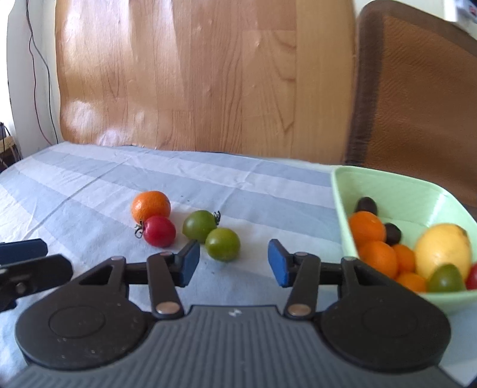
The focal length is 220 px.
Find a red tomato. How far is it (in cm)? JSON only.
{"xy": [159, 231], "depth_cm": 17.8}
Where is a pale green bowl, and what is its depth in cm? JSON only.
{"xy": [402, 191], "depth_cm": 20.5}
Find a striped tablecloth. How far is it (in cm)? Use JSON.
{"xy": [89, 179], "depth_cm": 30.2}
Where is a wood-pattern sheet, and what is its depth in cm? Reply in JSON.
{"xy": [179, 75], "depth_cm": 36.0}
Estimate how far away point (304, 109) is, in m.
0.327
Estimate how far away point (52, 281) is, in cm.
8.5
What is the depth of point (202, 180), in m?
0.306
